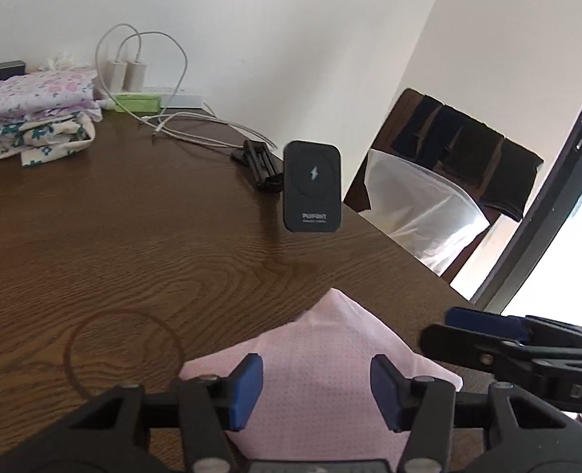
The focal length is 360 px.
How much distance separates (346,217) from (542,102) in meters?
0.885

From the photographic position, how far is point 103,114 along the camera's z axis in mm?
528

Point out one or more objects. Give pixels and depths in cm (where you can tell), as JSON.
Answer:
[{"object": "brown wooden table", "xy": [77, 242], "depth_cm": 26.2}, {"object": "white bag", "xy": [424, 213], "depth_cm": 67.3}, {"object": "black charger stand", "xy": [312, 186], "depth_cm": 34.2}, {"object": "power strip", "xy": [164, 102], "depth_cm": 62.7}, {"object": "folded pink dotted garment", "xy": [319, 363]}]

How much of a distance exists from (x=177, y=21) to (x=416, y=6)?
30.81 inches

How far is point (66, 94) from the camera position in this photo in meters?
0.347

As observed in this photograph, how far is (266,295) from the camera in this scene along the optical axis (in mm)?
279

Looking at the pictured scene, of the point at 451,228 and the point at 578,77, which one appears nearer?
the point at 451,228

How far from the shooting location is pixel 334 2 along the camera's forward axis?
0.787 metres

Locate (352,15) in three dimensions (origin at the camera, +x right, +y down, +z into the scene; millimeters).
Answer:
(154, -614, 847)

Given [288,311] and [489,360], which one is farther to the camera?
[288,311]

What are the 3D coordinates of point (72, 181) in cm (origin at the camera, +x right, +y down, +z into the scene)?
(-23.6, -6.5, 33.5)

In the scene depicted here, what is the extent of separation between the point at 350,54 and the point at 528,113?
0.566 meters

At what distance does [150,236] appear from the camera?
29.7 cm

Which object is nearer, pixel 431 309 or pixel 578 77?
pixel 431 309

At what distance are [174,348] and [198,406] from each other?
0.141 meters

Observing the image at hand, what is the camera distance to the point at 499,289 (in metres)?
1.028

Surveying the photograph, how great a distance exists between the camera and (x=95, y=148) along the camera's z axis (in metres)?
0.416

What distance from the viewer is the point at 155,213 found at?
32.9cm
